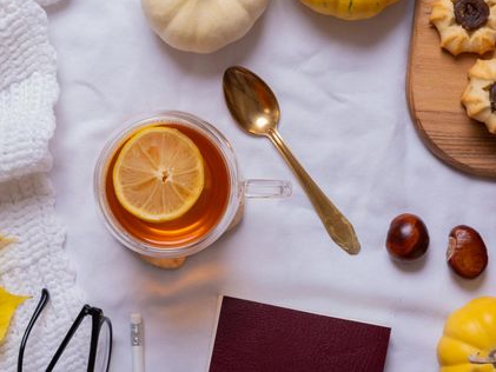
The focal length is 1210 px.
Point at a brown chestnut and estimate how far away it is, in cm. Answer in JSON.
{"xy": [467, 252], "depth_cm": 76.7}
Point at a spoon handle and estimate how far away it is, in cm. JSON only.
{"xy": [319, 200], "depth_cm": 77.4}
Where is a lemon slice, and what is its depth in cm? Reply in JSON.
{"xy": [158, 174], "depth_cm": 72.6}
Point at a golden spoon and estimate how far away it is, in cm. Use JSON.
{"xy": [265, 124], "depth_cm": 77.5}
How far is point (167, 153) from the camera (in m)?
0.732
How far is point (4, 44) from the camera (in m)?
0.762
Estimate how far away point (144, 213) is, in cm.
72.7
